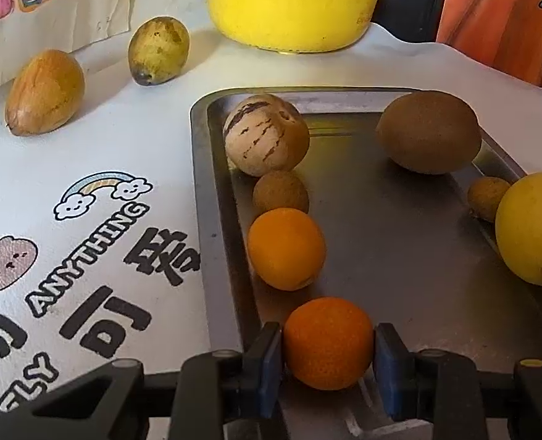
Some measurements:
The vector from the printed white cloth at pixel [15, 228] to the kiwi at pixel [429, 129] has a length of 243 mm.
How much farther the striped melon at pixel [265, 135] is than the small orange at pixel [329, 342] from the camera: 101 mm.
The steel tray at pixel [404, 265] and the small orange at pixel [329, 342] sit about 93 mm from each other.
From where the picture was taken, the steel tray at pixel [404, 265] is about 217 mm away.
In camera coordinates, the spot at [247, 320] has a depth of 178 mm.
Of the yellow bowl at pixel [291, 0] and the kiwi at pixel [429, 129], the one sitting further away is the yellow bowl.
